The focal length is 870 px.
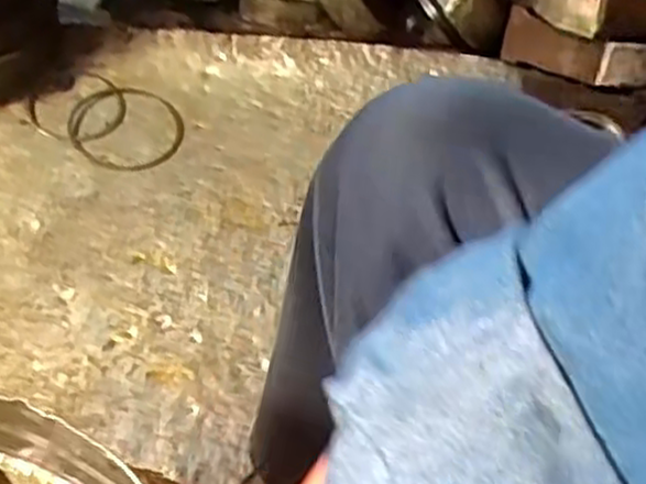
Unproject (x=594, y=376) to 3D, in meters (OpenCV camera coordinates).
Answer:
(0.058, 0.029, 0.188)

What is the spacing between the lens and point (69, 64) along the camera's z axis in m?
1.189

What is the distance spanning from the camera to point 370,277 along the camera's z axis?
0.399m

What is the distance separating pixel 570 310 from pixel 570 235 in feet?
0.070

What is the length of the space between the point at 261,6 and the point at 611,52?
19.65 inches

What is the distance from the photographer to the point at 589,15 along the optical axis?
3.535ft

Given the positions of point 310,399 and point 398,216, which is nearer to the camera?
point 398,216

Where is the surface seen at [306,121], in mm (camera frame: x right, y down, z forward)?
(-22, -160, 1157)

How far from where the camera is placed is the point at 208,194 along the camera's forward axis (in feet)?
3.511

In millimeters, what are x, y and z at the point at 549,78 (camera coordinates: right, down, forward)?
(300, -216, 1158)

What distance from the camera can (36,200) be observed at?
103.2 cm

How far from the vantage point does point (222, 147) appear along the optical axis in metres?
1.124

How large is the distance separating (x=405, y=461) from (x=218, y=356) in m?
0.732

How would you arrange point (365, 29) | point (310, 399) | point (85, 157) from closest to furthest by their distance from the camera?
point (310, 399), point (85, 157), point (365, 29)

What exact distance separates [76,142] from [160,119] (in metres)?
0.112

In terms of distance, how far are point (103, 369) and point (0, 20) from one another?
49.6 cm

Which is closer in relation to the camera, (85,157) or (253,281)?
(253,281)

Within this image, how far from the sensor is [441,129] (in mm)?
391

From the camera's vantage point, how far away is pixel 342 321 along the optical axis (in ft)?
1.332

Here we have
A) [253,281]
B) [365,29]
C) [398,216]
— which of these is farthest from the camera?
[365,29]

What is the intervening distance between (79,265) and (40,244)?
0.057 metres

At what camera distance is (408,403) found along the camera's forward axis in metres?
0.208
